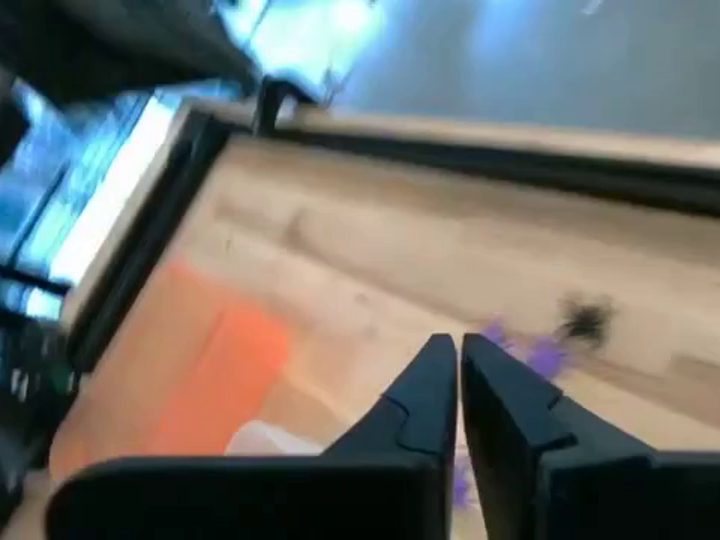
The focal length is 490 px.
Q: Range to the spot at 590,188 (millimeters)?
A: 269 millimeters
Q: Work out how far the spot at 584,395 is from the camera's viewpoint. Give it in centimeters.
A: 23.3 centimeters
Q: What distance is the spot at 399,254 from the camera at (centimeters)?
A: 35.1 centimeters
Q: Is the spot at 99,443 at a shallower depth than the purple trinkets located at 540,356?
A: nope
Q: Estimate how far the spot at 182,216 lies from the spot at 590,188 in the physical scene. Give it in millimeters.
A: 465 millimeters
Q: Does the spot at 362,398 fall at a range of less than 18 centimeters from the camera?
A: nope
